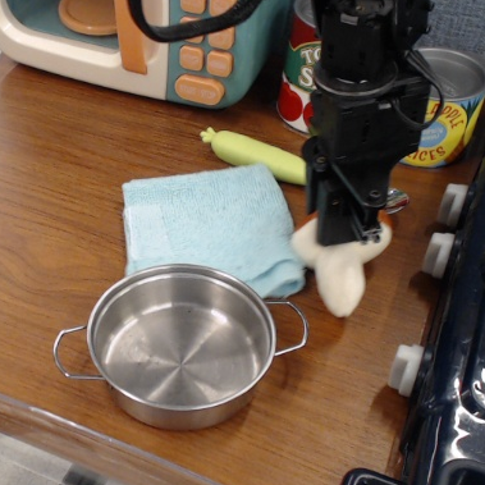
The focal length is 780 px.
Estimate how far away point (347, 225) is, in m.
0.432
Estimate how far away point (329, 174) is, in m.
0.433
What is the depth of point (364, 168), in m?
0.395
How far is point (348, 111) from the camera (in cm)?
38.0
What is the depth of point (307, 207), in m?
0.460
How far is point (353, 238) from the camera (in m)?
0.440
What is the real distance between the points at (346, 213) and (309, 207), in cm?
4.6
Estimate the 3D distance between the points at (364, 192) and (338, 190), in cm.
2.6
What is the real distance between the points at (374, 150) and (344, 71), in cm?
4.9
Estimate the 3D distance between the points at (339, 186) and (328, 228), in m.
0.026
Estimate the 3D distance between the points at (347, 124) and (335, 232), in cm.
7.1
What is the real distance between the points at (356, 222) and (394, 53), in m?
0.085
